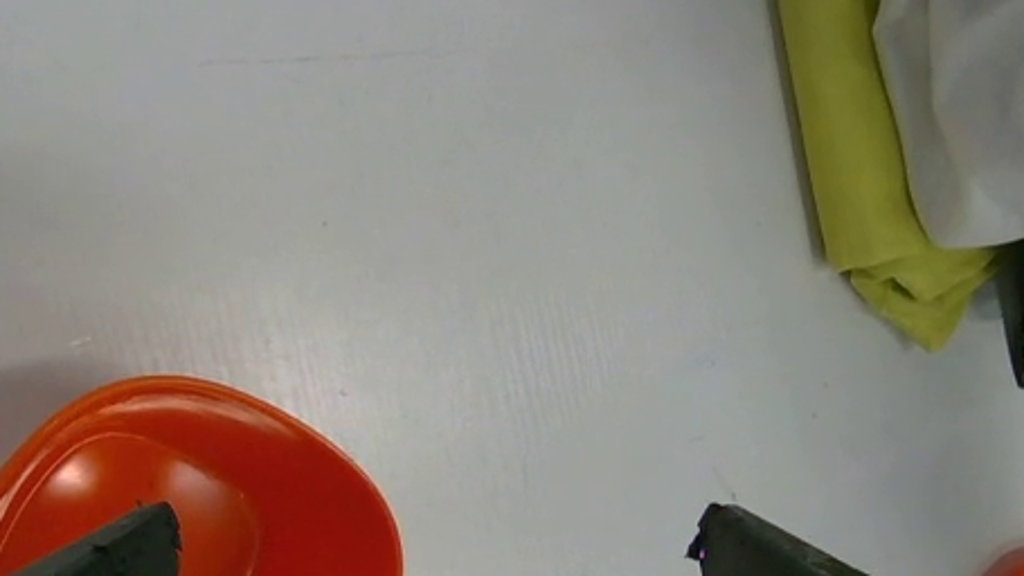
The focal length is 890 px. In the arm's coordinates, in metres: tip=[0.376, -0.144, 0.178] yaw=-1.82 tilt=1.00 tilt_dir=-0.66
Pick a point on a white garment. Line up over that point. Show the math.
White garment: at (1018, 37)
Spot straight below the gripper: (186, 476)
Offset right in the picture ≈ 0.322 m
Offset up in the picture ≈ 0.178 m
Picture right, in the arm's axes = (cos(yaw), sin(yaw)) = (cos(-1.82), sin(-1.82)) = (-0.247, -0.969)
Picture up, in the arm's axes = (-sin(yaw), cos(yaw)) = (0.969, -0.247)
Move = offset right × picture right + offset up × picture up = 0.322 × (-0.247, -0.969) + 0.178 × (0.969, -0.247) = (0.093, -0.356) m
New position = tip + move = (0.376, -0.144) + (0.093, -0.356) = (0.469, -0.500) m
Length of the move = √(0.093² + (-0.356)²) = 0.368 m
Already lined up (within 0.02 m)? 0.368 ≥ 0.02, so no
